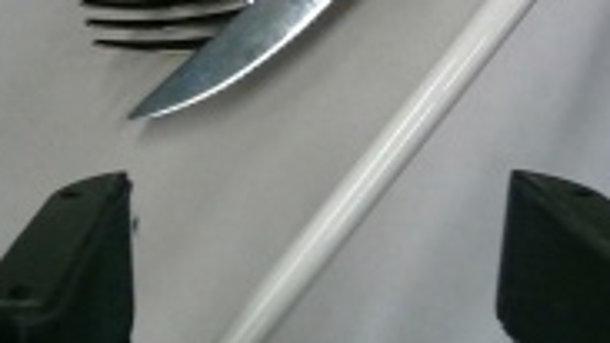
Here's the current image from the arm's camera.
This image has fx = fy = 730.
Prompt: whats closer to the camera the surface at (x=545, y=324) or the surface at (x=265, y=264)
Response: The surface at (x=545, y=324)

Prompt: what is distance of the surface at (x=205, y=111) to the camera
Answer in metres.
Response: Approx. 0.175 m

Prompt: What's the distance to the surface at (x=58, y=41) from the camera position in metres?
Response: Approx. 0.179 m

